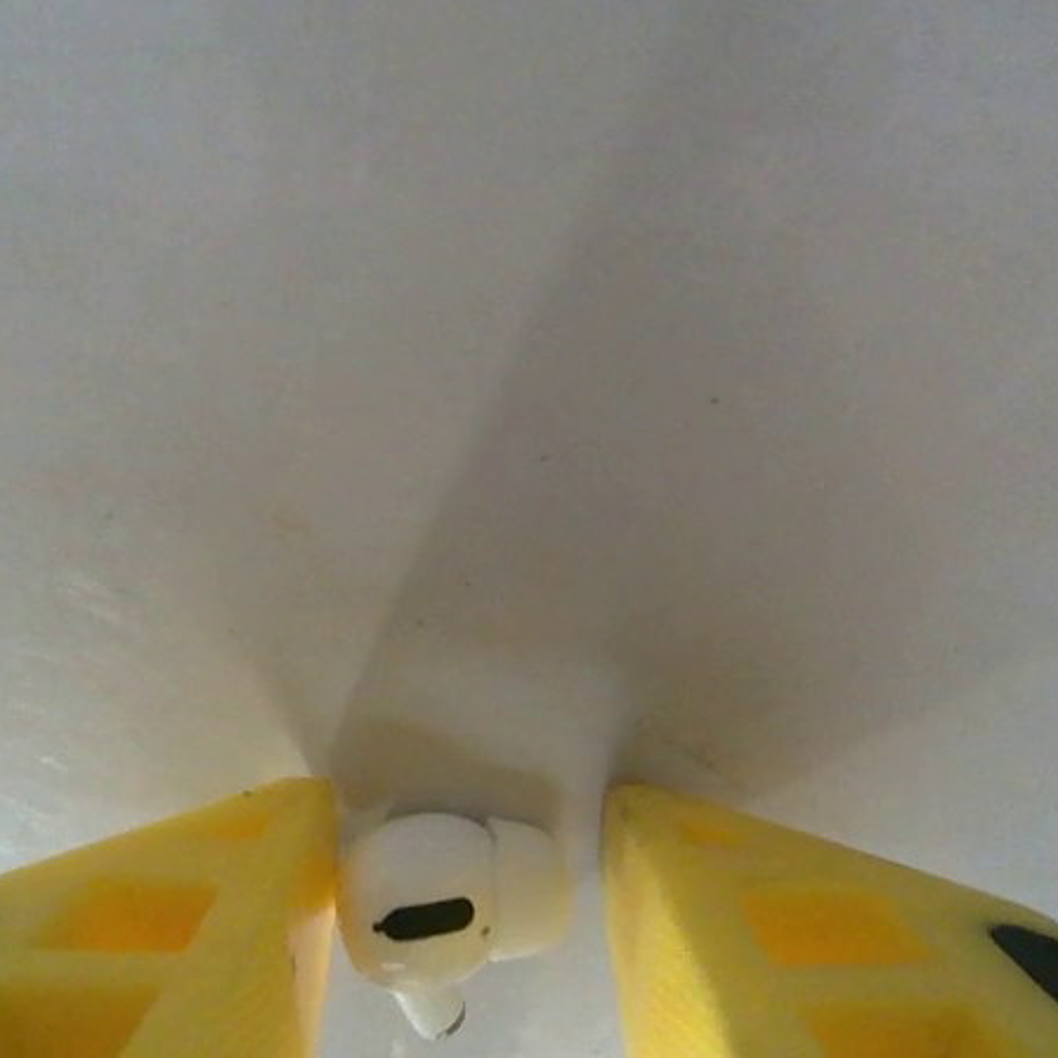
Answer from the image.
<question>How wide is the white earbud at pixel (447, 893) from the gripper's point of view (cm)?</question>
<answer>Around 2.0 cm</answer>
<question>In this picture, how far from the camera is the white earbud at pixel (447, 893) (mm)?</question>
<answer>Around 82 mm</answer>
